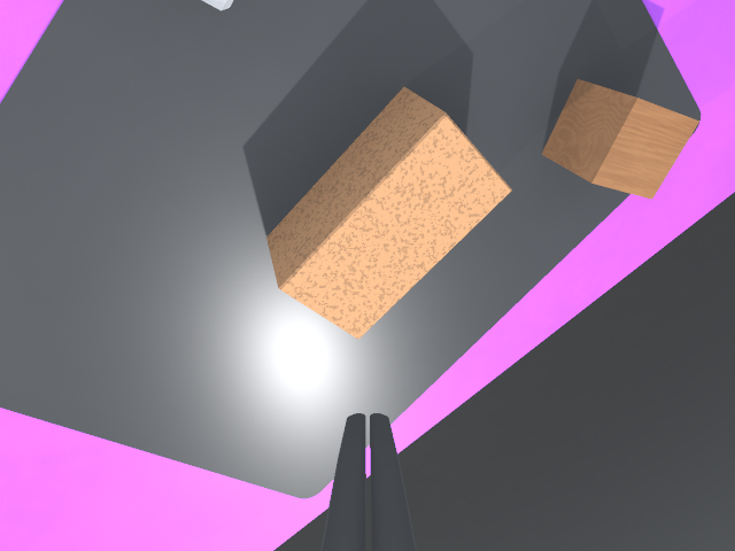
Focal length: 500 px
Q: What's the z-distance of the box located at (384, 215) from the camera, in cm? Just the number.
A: 19.2
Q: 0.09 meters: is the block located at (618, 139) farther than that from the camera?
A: yes
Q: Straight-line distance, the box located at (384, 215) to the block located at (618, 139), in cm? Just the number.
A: 10.7
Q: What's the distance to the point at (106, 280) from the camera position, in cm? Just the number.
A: 22.4
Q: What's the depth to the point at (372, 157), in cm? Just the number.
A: 19.9
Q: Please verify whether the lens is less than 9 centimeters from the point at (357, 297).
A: no
